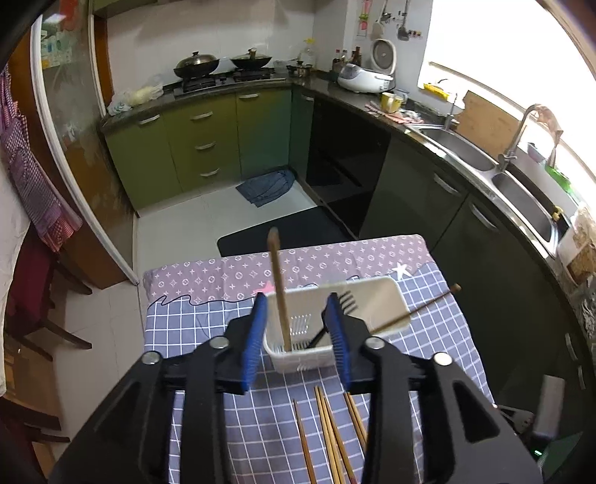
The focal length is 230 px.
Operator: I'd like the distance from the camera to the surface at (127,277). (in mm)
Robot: The z-distance from the camera to the surface at (127,277) is 1141 millimetres.
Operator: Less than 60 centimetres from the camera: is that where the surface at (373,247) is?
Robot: Yes.
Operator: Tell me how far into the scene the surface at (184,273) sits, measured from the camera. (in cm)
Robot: The surface at (184,273) has a depth from the camera of 40.4 centimetres.
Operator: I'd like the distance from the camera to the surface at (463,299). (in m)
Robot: The estimated depth of the surface at (463,299) from the camera is 0.738 metres.
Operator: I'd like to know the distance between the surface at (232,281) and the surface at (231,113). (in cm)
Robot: Straight-line distance, the surface at (232,281) to the surface at (231,113): 130.8 centimetres.
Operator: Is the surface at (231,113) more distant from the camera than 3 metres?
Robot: No.
